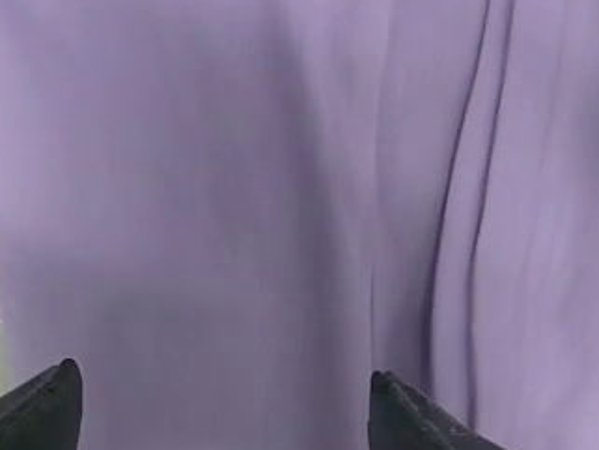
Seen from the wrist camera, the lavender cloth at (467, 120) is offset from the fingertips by 56mm right.
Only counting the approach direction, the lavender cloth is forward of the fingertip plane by 60mm.
